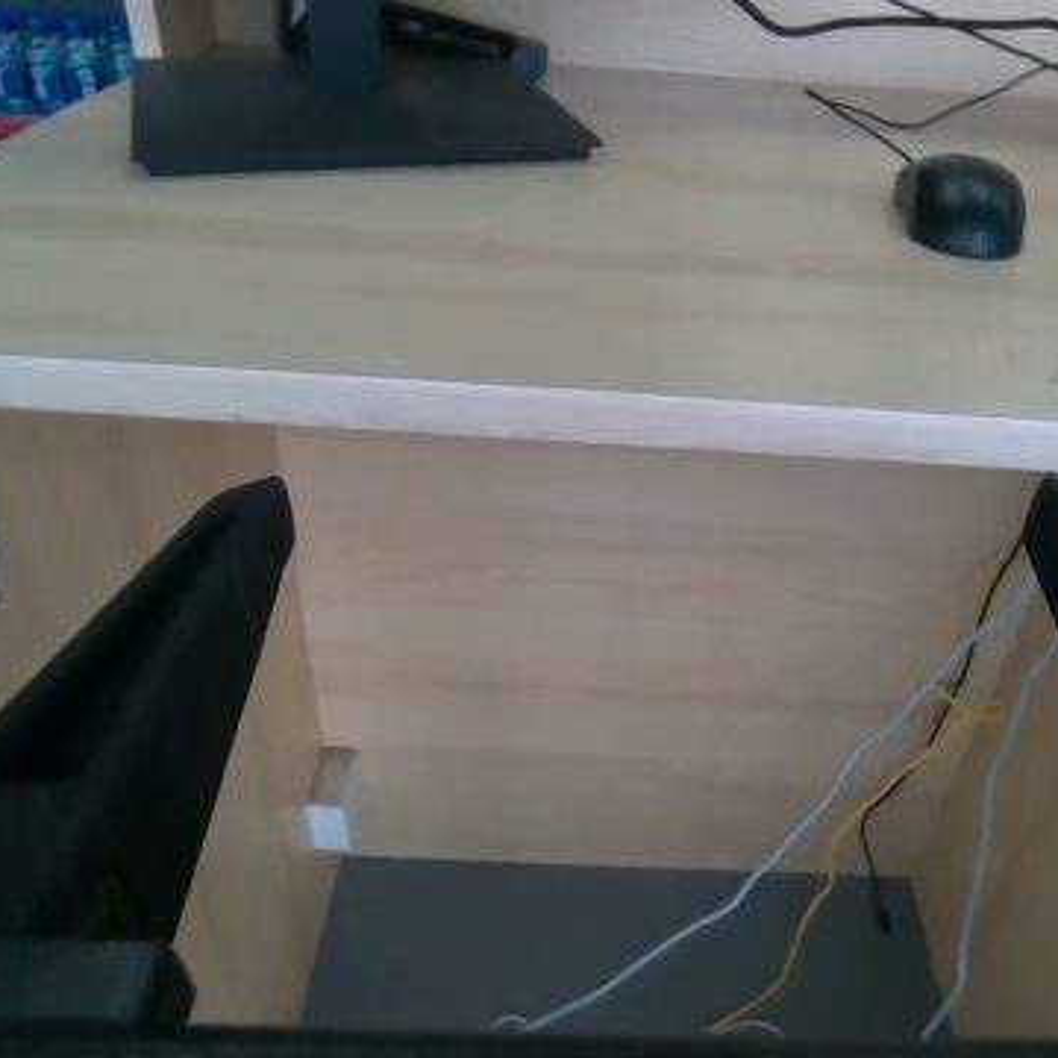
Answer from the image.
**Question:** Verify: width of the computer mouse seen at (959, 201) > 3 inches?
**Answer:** No.

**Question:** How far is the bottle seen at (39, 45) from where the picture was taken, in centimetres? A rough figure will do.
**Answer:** 153 centimetres.

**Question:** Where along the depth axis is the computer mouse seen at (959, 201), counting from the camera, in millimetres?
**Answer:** 434 millimetres.

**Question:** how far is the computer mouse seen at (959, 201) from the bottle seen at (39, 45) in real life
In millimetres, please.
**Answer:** 1655 millimetres.

